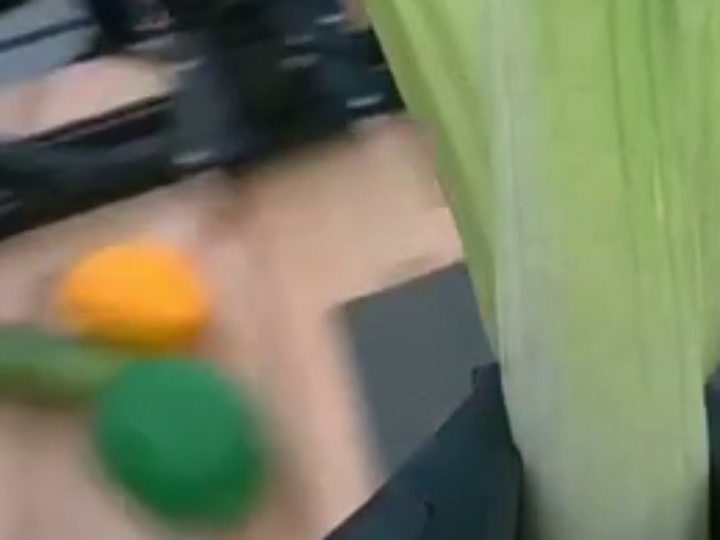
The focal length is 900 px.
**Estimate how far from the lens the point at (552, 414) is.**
around 7.9cm

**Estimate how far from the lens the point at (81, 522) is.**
around 42.7cm

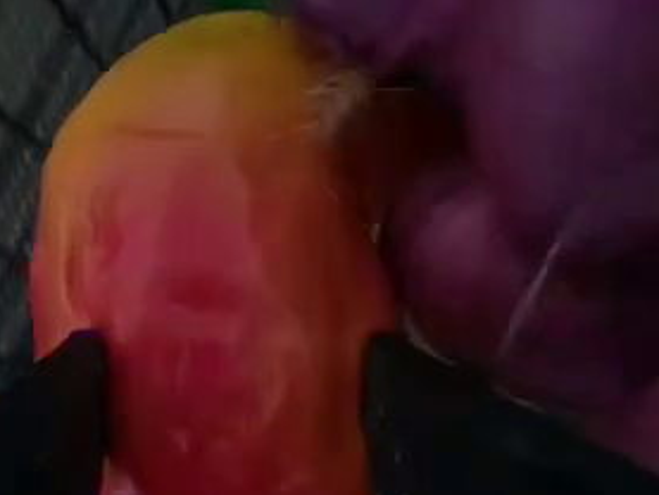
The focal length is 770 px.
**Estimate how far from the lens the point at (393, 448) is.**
around 9.5cm

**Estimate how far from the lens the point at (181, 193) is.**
around 10.5cm

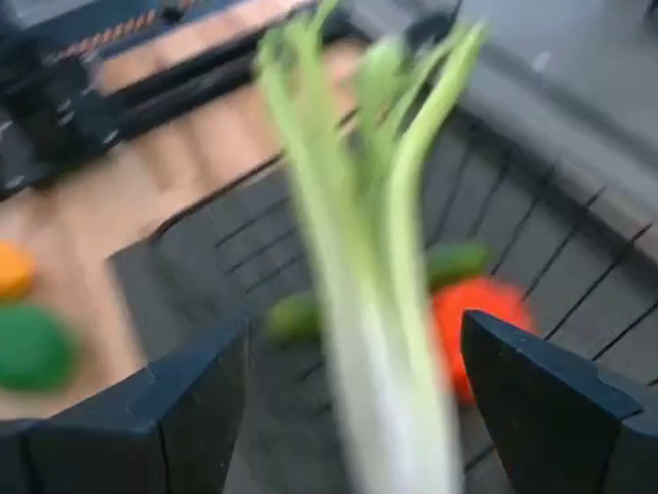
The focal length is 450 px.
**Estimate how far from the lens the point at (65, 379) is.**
around 33.1cm

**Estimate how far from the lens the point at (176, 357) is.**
around 7.7cm

